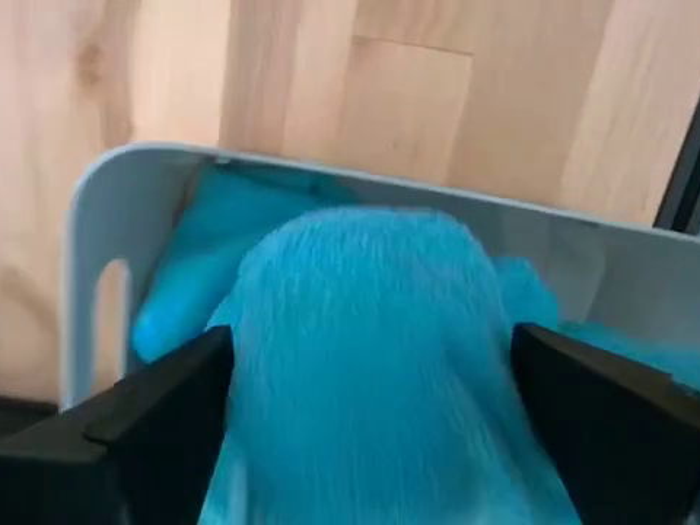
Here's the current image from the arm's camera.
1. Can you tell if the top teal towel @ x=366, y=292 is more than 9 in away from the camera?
No
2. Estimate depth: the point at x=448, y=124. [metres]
Roughly 0.191 m.
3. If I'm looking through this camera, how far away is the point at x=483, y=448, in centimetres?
It's about 9.1 cm away.
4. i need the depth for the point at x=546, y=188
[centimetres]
That's 20.2 cm.
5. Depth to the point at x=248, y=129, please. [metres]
Maybe 0.186 m.
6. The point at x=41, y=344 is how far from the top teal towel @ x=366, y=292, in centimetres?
They're about 18.1 cm apart.
